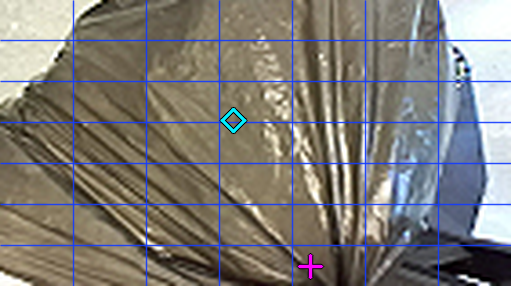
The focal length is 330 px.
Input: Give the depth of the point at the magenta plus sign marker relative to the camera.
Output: 11.7 cm
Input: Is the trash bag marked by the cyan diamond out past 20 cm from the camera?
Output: no
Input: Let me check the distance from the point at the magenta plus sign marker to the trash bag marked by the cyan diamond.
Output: 6.2 cm
